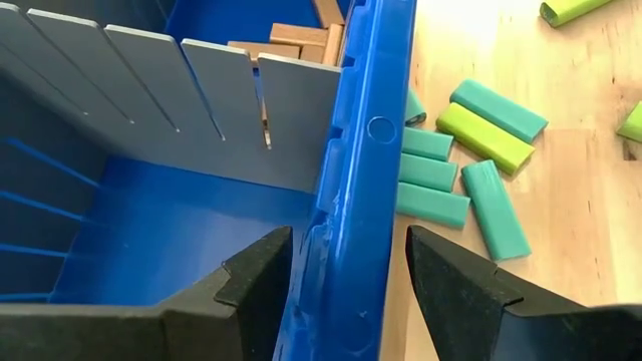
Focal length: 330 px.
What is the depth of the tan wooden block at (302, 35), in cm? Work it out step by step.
Real size ≈ 5.6 cm
Endpoints: (271, 32), (326, 39)
Size in pixels = √((326 - 271)² + (39 - 32)²) = 55 px
Depth = focal length · real size / size in pixels = 330 · 5.6 / 55 = 33.6 cm
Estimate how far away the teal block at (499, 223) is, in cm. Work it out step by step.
Real size ≈ 7.4 cm
Endpoints: (477, 163), (512, 257)
Size in pixels = √((512 - 477)² + (257 - 163)²) = 100 px
Depth = focal length · real size / size in pixels = 330 · 7.4 / 100 = 24.4 cm
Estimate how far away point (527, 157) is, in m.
0.25
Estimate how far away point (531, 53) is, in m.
0.29
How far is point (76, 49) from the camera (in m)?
0.16
